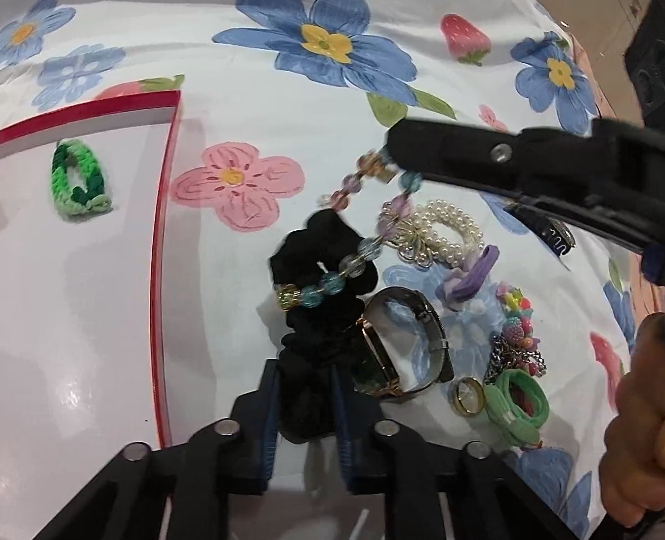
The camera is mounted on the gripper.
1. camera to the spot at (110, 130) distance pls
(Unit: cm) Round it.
around 17 centimetres
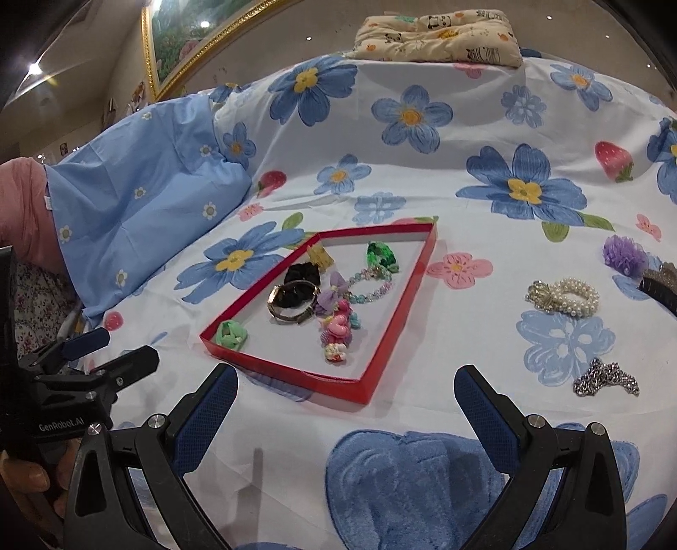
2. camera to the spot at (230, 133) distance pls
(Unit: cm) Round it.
around 70 centimetres
